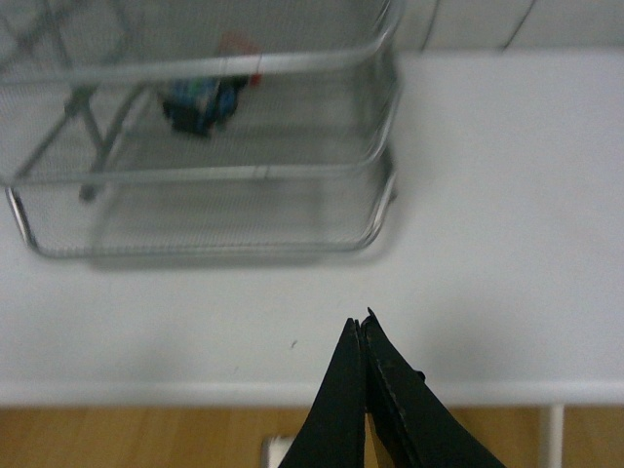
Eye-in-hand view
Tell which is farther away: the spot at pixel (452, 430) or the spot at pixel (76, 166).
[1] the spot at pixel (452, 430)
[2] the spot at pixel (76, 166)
2
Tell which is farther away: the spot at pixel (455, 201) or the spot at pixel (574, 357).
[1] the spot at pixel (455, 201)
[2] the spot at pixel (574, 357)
1
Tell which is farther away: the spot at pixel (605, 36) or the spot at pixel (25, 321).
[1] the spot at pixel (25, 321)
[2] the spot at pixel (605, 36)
2
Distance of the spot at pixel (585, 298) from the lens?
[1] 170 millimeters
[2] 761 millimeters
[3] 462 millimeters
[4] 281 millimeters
4
